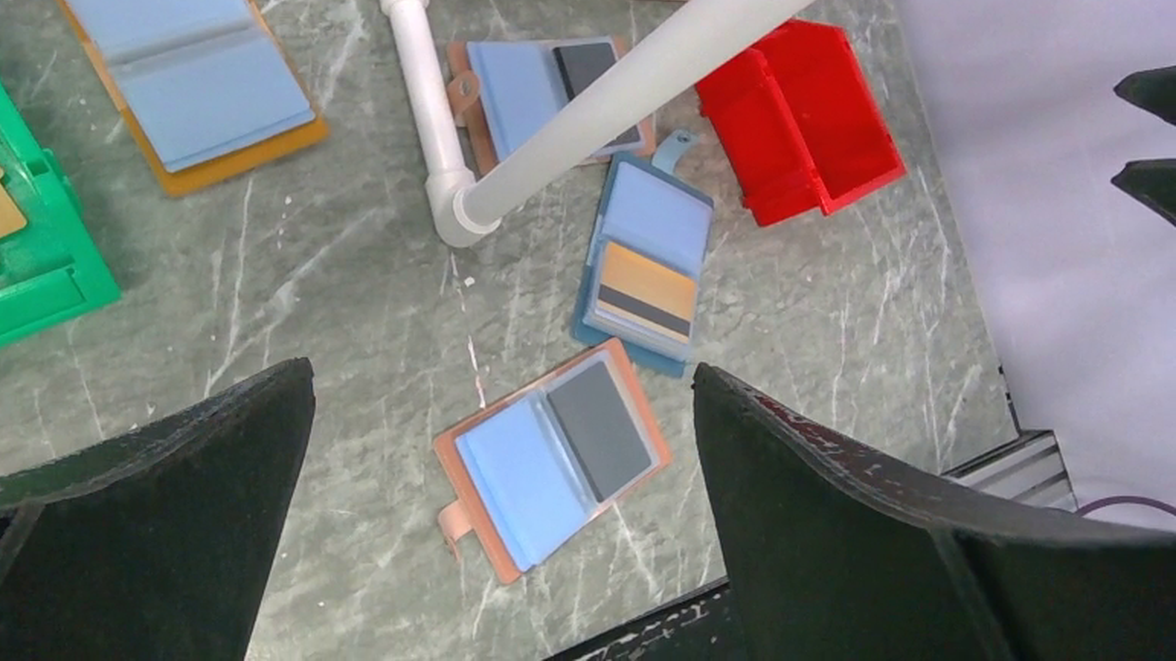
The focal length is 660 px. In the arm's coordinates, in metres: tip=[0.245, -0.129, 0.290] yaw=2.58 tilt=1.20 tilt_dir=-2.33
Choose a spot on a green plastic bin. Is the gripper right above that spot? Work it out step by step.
Green plastic bin: at (46, 283)
Where the gripper would land: (307, 435)
Error right in the image: about -0.133 m
Error up in the image: about 0.063 m
Image right, in the arm's axes = (cos(yaw), sin(yaw)) = (cos(2.58), sin(2.58)) = (-0.846, 0.533)
Image up, in the arm's axes = (-sin(yaw), cos(yaw)) = (-0.533, -0.846)
Move = error right * image right + error up * image up = -0.133 * (-0.846, 0.533) + 0.063 * (-0.533, -0.846) = (0.079, -0.124) m
Goal = tip + move = (0.245, -0.129) + (0.079, -0.124) = (0.324, -0.253) m
Length of the move = sqrt(0.079^2 + (-0.124)^2) = 0.147 m
Lined up (within 0.02 m)? 0.147 >= 0.02, so no
